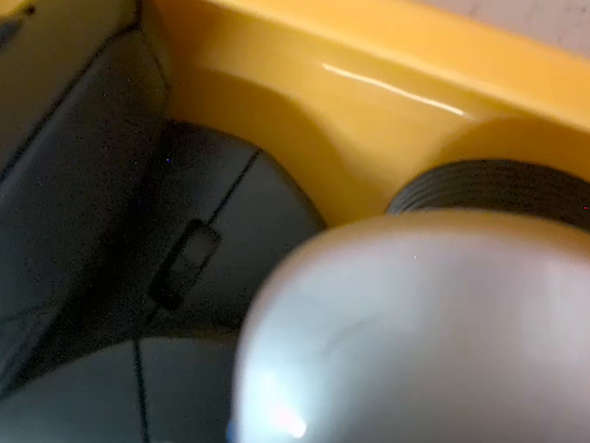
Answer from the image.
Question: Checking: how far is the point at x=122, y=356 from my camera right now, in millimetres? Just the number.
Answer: 115

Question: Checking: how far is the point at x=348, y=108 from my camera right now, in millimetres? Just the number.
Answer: 125

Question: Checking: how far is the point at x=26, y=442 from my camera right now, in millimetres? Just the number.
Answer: 120

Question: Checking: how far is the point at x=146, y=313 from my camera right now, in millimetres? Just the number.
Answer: 126

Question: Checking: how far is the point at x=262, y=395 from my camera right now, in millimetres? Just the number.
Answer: 79

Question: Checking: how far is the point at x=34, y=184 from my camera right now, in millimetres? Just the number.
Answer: 110

